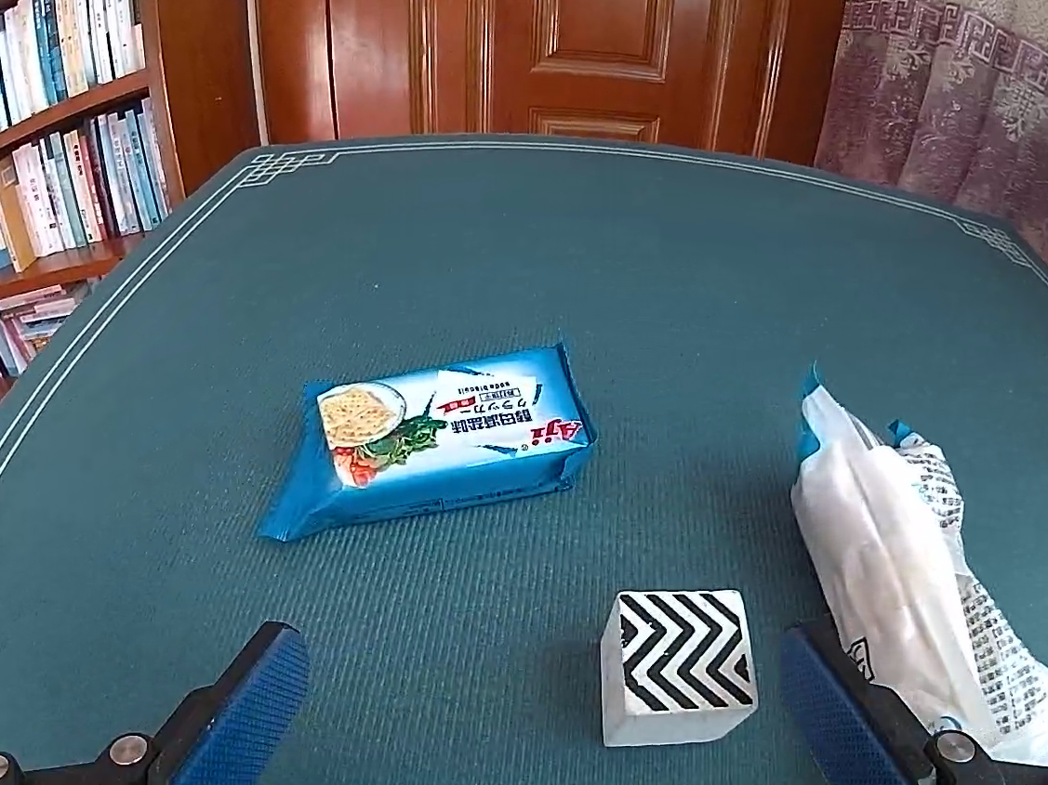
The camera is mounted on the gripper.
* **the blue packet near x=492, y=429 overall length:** 9.3 centimeters
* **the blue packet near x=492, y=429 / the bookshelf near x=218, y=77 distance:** 76.1 centimeters
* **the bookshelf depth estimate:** 54.8 centimeters
